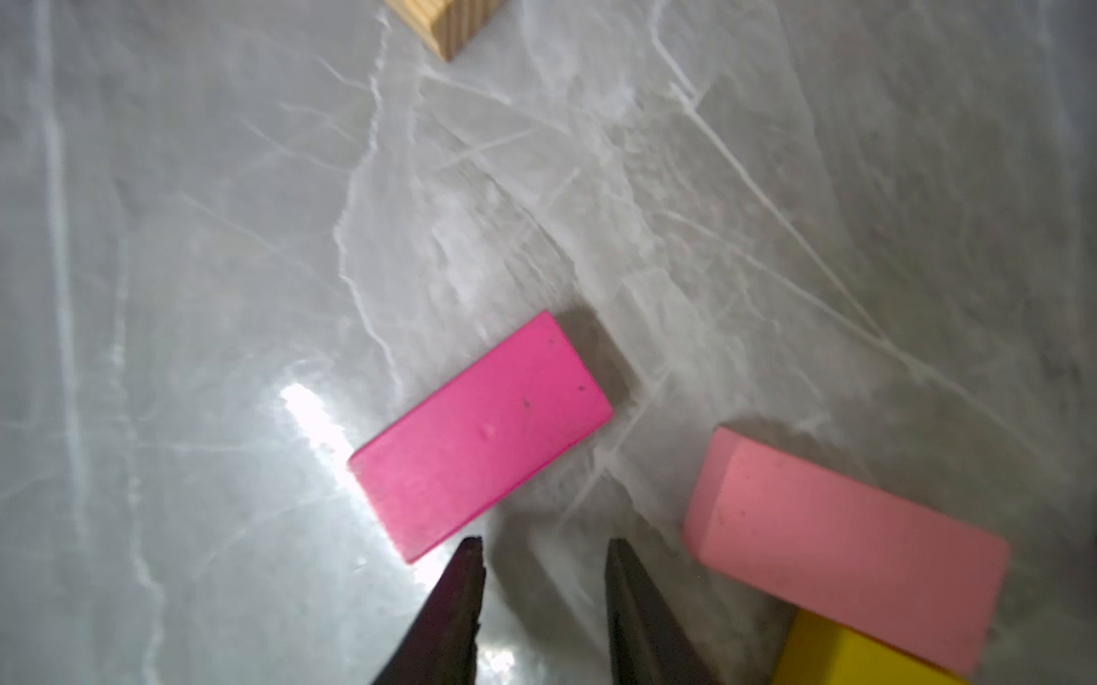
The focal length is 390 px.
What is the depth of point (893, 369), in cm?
9.9
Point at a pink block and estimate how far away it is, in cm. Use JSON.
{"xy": [859, 555], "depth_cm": 8.5}
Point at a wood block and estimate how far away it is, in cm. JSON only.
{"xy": [440, 27], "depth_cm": 10.1}
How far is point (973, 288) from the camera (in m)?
0.099
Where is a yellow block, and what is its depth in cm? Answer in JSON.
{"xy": [828, 655], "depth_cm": 8.6}
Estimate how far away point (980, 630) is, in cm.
8.2
